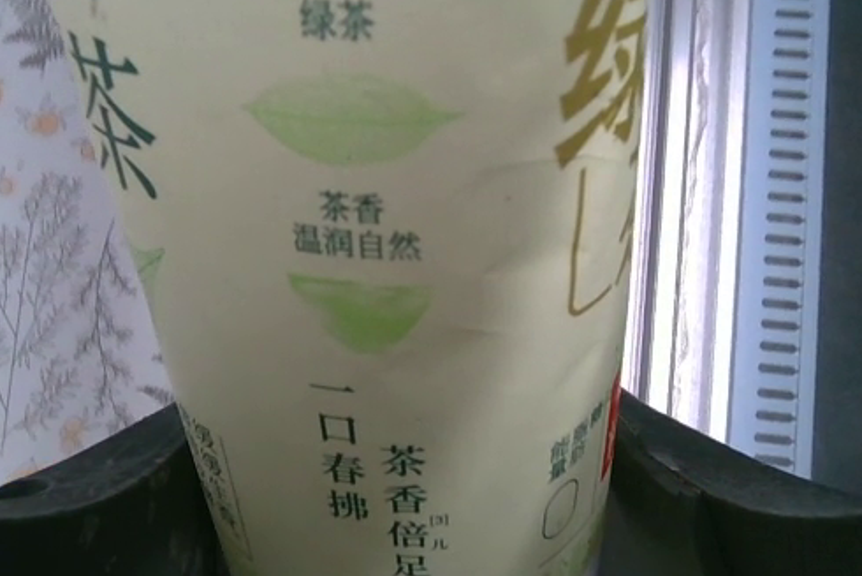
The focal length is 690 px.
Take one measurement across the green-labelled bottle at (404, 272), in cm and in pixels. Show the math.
Actual span ≈ 5.0 cm
Edges: (143, 272), (627, 272)
Apparent span = 627 − 143 = 484 px
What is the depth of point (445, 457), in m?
0.070
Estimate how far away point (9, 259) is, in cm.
38.2
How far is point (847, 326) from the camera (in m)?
0.341
